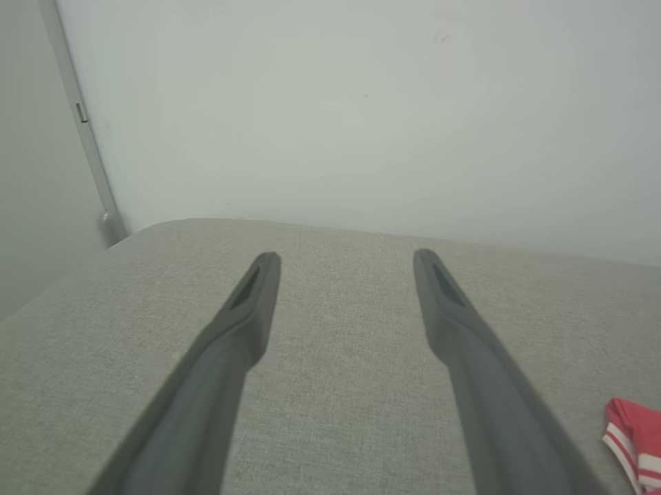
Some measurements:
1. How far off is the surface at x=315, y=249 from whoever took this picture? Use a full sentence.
The range from the camera to the surface at x=315, y=249 is 0.425 meters.
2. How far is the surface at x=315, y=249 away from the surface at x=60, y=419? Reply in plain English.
Straight-line distance, the surface at x=315, y=249 to the surface at x=60, y=419: 0.273 meters.
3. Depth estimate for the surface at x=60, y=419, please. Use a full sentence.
Measured from the camera, the surface at x=60, y=419 is 0.234 meters away.
